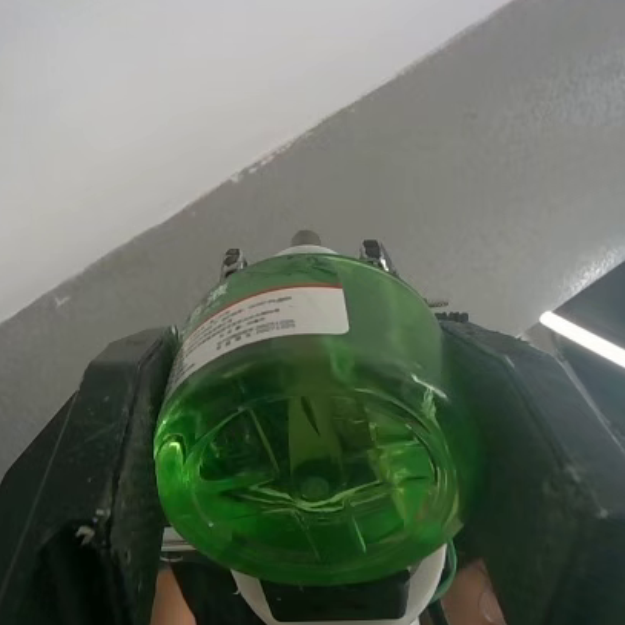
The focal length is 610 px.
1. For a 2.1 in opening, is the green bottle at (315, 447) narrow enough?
yes
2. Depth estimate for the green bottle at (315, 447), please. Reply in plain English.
The distance from the camera to the green bottle at (315, 447) is 2.9 in.
